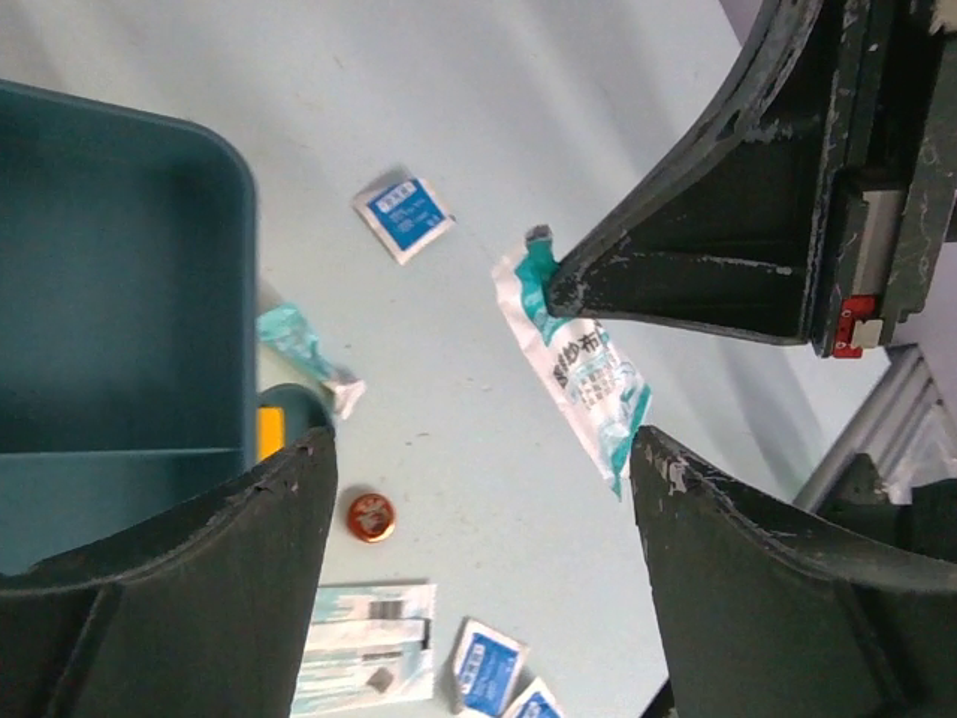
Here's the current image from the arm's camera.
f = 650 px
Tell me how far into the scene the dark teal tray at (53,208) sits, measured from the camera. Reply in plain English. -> Looking through the camera, the dark teal tray is about 203 mm away.
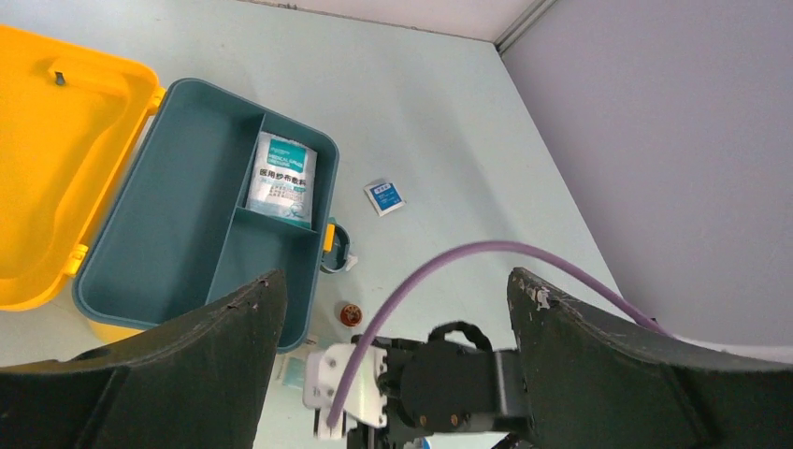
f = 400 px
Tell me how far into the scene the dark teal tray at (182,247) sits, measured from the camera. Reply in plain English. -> Looking through the camera, the dark teal tray is about 316 mm away.
